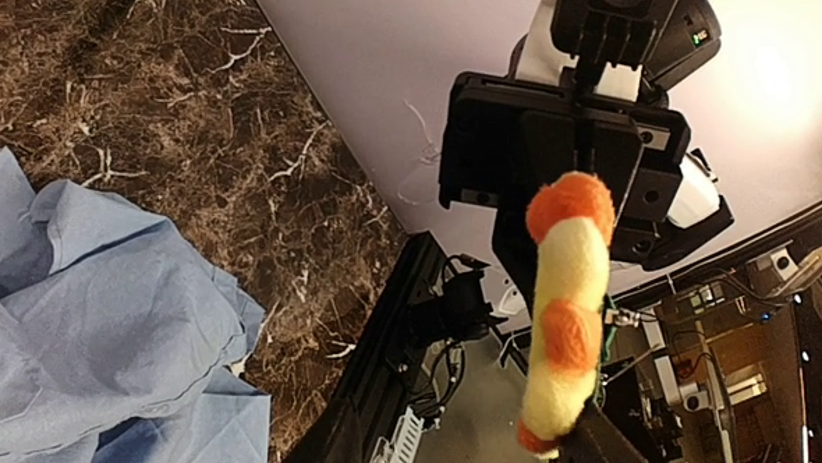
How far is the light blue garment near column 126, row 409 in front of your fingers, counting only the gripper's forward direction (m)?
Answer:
Something like 0.060 meters.
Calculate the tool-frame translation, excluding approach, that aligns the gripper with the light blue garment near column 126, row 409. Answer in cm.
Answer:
It's 16.8 centimeters to the left and 10.6 centimeters down in the gripper's frame.
